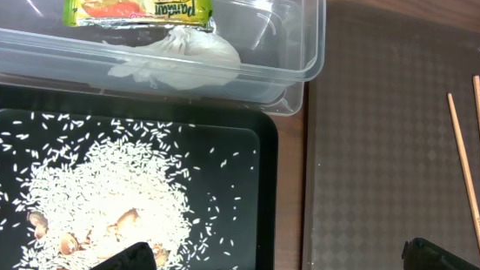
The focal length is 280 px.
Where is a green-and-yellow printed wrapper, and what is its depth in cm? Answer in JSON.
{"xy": [88, 11], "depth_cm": 26.3}
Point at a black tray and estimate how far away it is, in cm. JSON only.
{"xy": [238, 131], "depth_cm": 30.6}
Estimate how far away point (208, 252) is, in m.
0.28
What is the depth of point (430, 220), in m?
0.35
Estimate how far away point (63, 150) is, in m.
0.26
